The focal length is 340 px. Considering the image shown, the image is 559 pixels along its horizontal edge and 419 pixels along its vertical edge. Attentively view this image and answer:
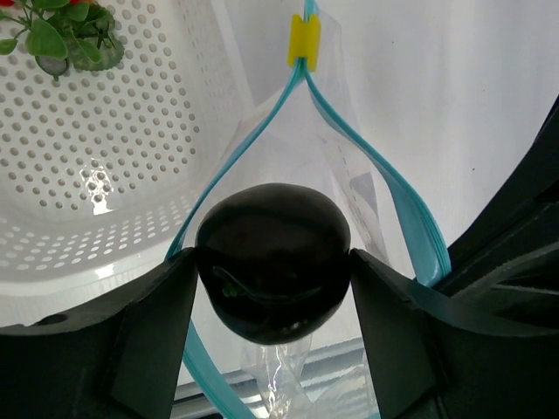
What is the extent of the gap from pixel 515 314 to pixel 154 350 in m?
0.13

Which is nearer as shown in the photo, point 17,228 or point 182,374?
point 17,228

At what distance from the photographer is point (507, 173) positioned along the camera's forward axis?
46.4cm

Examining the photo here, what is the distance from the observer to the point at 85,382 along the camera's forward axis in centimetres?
6.2

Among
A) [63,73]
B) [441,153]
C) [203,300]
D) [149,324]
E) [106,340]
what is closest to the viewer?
[106,340]

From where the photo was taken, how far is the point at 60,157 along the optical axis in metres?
0.29

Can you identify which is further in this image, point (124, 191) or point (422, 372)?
point (124, 191)

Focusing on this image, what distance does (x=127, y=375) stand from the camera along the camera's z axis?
79 millimetres

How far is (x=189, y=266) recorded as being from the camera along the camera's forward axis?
132mm

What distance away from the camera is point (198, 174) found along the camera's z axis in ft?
1.10

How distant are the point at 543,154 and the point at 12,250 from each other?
33.6 cm

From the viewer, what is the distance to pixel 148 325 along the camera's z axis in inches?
3.62

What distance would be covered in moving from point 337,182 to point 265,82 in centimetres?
13.3

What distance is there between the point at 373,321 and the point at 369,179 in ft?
0.98

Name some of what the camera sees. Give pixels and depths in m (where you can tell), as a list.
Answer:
- yellow slider (305, 41)
- white perforated basket (113, 175): 0.311 m
- dark round food (271, 244): 0.124 m

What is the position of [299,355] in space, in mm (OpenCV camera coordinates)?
(23, 178, 422)

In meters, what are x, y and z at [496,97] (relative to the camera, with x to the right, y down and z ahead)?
(0.277, -0.148, 0.432)

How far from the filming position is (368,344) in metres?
0.12
